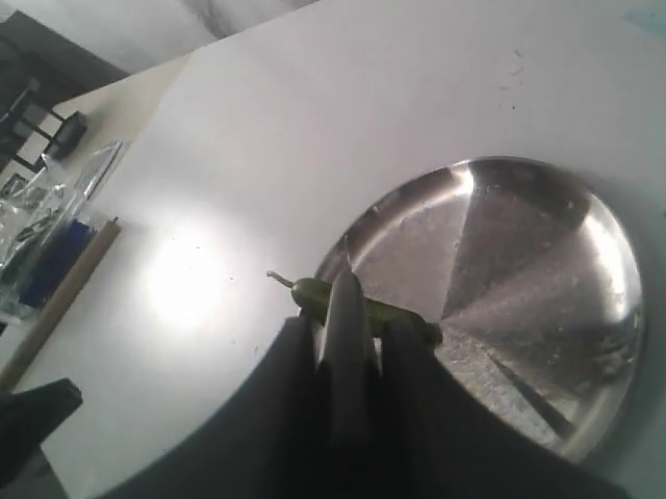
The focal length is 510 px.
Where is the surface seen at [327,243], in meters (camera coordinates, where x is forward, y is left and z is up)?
(0.486, 0.004, -0.016)

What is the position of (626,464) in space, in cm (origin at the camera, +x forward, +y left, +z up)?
(25.5, -14.6, -11.7)

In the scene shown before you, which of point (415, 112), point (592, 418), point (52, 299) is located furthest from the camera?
point (52, 299)

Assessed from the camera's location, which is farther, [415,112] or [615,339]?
[415,112]

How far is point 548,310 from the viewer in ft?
1.05

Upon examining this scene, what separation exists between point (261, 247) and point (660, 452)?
0.39 m

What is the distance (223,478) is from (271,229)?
501 mm

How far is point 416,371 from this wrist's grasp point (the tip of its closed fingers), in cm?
3.5

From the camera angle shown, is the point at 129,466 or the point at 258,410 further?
the point at 129,466

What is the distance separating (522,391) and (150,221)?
2.007 feet

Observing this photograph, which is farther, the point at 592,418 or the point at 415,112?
the point at 415,112

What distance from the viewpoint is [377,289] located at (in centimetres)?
41.6

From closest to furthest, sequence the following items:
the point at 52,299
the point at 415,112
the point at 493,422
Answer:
1. the point at 493,422
2. the point at 415,112
3. the point at 52,299

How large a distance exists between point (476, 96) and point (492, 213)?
144 mm

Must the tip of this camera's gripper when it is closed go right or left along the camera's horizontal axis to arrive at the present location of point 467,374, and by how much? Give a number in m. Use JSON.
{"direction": "right", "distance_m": 0.085}

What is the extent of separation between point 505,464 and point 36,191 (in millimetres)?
973

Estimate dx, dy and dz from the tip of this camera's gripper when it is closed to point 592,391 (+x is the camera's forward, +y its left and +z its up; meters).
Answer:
(0.161, -0.140, -0.055)

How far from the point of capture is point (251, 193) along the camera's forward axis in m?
0.63

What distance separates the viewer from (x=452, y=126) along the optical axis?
0.47 meters

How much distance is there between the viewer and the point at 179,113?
972 millimetres

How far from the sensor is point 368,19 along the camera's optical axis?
70.4 centimetres

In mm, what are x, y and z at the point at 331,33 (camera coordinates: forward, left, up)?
(754, 0, 284)

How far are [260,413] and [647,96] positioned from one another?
15.51 inches

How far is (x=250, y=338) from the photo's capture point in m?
0.48

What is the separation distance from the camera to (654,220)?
12.53 inches

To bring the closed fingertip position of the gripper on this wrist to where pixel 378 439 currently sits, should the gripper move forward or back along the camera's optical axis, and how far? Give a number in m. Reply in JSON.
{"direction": "back", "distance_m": 0.034}

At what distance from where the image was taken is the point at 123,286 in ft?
2.30
